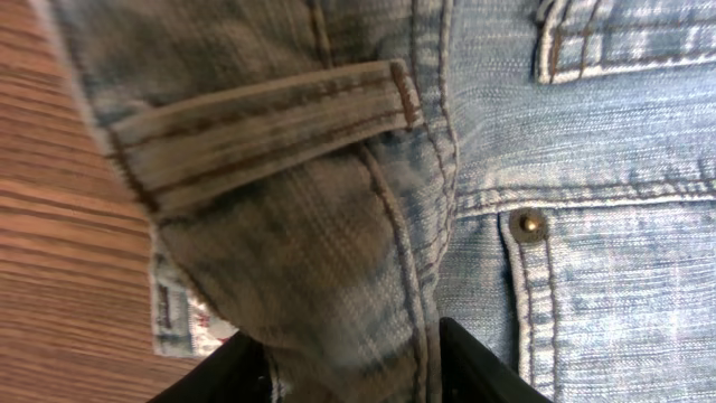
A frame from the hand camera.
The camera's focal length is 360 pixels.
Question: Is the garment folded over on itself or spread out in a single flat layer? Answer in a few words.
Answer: Folded over on itself

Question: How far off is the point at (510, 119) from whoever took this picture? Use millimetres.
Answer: Roughly 125 mm from the viewpoint.

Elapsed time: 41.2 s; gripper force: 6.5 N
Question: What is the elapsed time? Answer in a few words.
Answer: 41.2 s

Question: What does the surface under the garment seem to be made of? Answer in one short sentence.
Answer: It seems to be made of wood.

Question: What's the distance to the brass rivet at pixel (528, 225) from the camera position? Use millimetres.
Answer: I'd say 133 mm.

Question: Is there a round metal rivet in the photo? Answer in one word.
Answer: Yes

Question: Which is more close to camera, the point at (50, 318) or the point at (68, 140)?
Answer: The point at (68, 140), I think.

